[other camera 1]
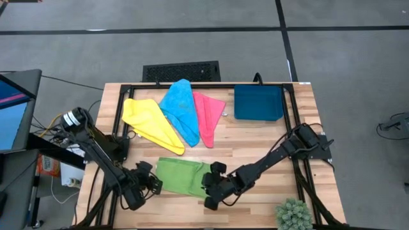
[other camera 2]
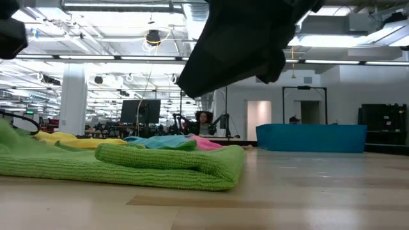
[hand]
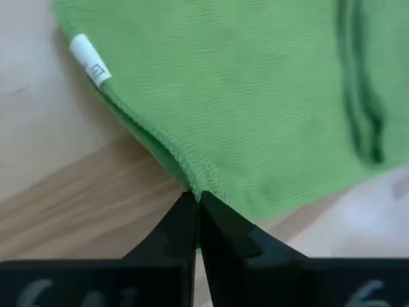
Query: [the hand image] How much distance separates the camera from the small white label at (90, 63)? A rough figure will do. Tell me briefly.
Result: The camera is 12 cm from the small white label at (90, 63).
